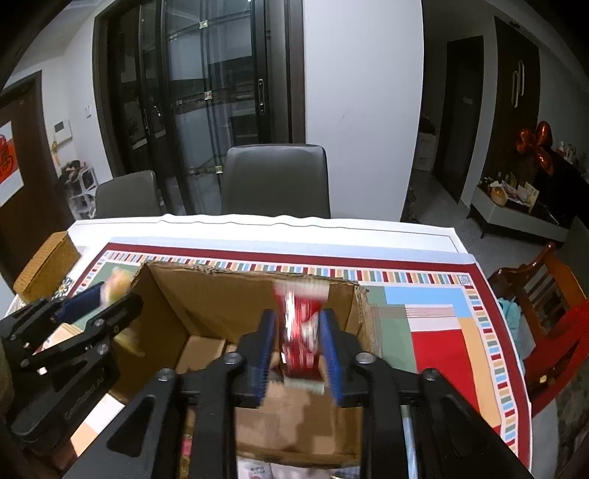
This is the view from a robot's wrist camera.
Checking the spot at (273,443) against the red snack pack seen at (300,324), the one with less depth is the red snack pack seen at (300,324).
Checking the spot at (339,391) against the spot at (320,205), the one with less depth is the spot at (339,391).
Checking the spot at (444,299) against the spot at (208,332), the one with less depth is the spot at (208,332).
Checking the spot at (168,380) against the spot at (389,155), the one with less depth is the spot at (168,380).
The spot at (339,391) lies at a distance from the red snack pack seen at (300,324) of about 0.046 m.
